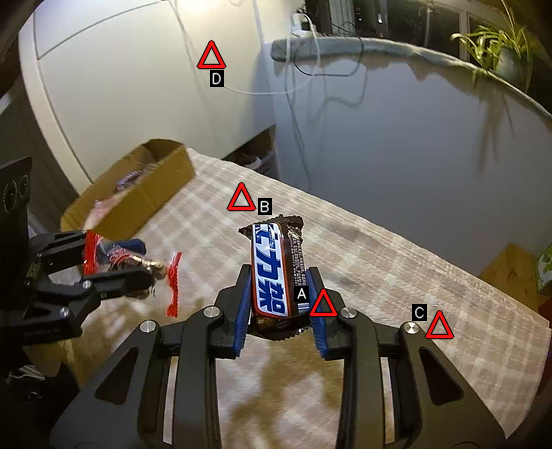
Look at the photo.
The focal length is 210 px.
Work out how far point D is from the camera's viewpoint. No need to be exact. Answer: 43cm.
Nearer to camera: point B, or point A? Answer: Point A.
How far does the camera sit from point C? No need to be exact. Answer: 14cm.
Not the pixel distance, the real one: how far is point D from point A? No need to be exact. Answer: 62cm.
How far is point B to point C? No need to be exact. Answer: 29cm.
